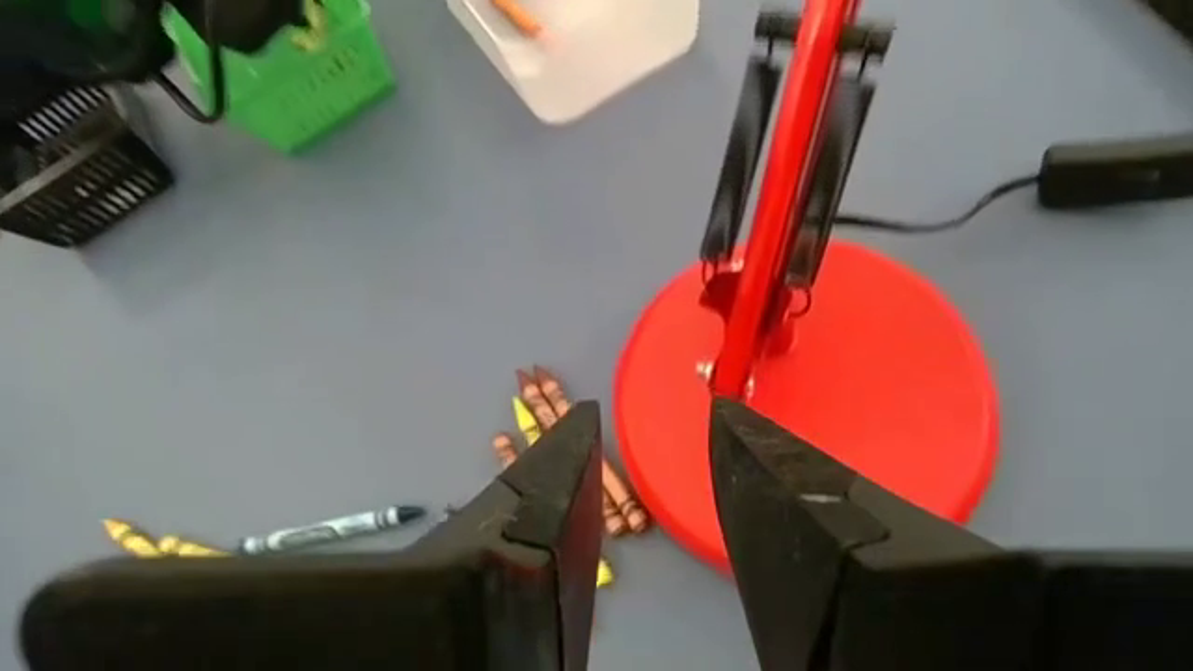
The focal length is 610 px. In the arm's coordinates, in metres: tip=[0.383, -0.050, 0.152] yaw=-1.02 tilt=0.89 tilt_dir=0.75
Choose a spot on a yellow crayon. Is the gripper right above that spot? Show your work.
Yellow crayon: pixel (125, 534)
Going straight down, the gripper lands at: (712, 570)
Gap right in the picture ~ -0.285 m
Gap up in the picture ~ 0.024 m
Picture right, in the arm's axes = (cos(yaw), sin(yaw)) = (cos(-1.02), sin(-1.02)) = (0.523, -0.852)
Picture up, in the arm's axes = (-sin(yaw), cos(yaw)) = (0.852, 0.523)
Move = gap right * picture right + gap up * picture up = -0.285 * (0.523, -0.852) + 0.024 * (0.852, 0.523) = (-0.129, 0.255) m
Goal = tip + move = (0.383, -0.050) + (-0.129, 0.255) = (0.254, 0.205) m
Distance to move = sqrt((-0.129)**2 + 0.255**2) = 0.286 m
Lined up (within 0.02 m)? 0.286 >= 0.02, so no
